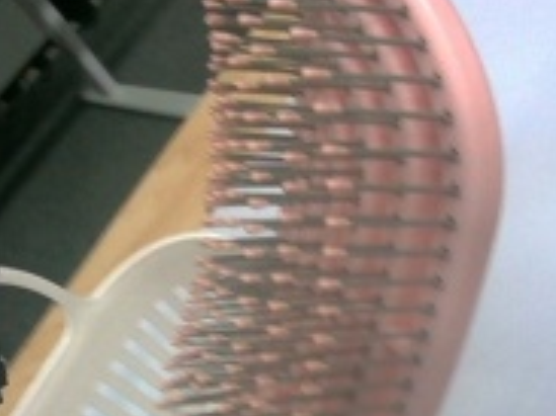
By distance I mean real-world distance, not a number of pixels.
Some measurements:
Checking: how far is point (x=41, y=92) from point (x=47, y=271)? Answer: 2.7 ft.
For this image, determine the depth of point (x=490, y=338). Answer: 0.8 ft.
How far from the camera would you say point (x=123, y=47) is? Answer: 6.8 ft.
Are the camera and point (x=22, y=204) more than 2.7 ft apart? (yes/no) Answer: Yes.
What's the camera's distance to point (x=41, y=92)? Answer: 7.0 ft.
